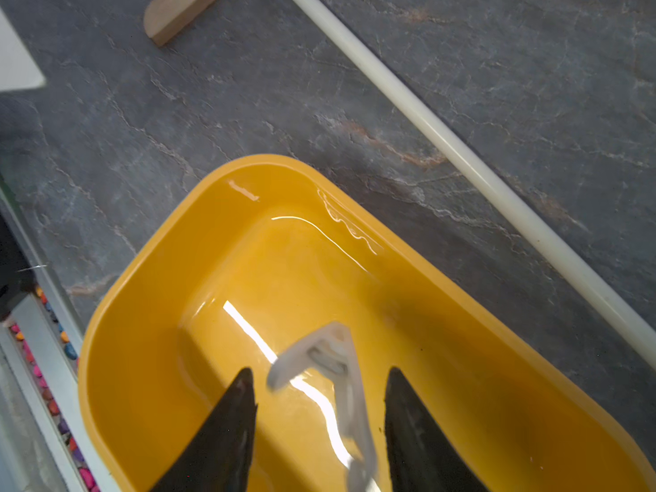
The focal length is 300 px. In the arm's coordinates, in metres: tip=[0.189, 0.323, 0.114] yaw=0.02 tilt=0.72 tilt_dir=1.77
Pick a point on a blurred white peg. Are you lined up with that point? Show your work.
Blurred white peg: at (331, 374)
Spot straight below the gripper: (342, 341)
Offset right in the image ≈ -0.007 m
Offset up in the image ≈ -0.018 m
Image right, in the arm's axes = (cos(yaw), sin(yaw)) = (cos(0.02), sin(0.02)) = (1.000, 0.020)
Image up, in the arm's axes = (-sin(yaw), cos(yaw)) = (-0.020, 1.000)
Move = offset right · image right + offset up · image up = -0.007 · (1.000, 0.020) + (-0.018) · (-0.020, 1.000) = (-0.007, -0.018) m
Goal = tip + move = (0.189, 0.323) + (-0.007, -0.018) = (0.182, 0.305) m
Length of the move = √((-0.007)² + (-0.018)²) = 0.019 m
Lined up (within 0.02 m)? 0.019 < 0.02, so yes
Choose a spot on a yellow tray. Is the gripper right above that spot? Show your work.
Yellow tray: at (173, 281)
Spot straight below the gripper: (342, 341)
Offset right in the image ≈ -0.105 m
Offset up in the image ≈ 0.034 m
Image right, in the arm's axes = (cos(yaw), sin(yaw)) = (cos(0.02), sin(0.02)) = (1.000, 0.020)
Image up, in the arm's axes = (-sin(yaw), cos(yaw)) = (-0.020, 1.000)
Move = offset right · image right + offset up · image up = -0.105 · (1.000, 0.020) + 0.034 · (-0.020, 1.000) = (-0.106, 0.032) m
Goal = tip + move = (0.189, 0.323) + (-0.106, 0.032) = (0.083, 0.355) m
Length of the move = √((-0.106)² + 0.032²) = 0.111 m
Lined up (within 0.02 m)? 0.111 ≥ 0.02, so no
